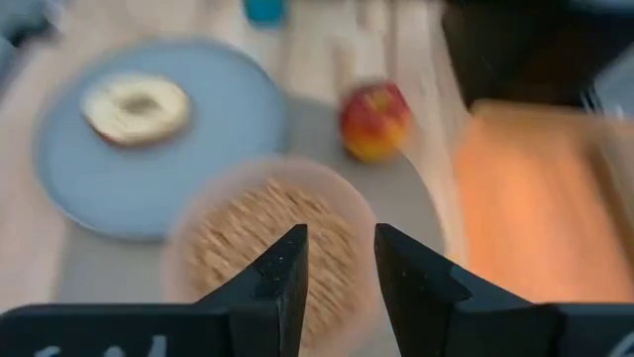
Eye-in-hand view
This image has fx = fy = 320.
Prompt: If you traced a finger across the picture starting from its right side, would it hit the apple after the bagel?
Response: No

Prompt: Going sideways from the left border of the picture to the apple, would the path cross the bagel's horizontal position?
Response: Yes

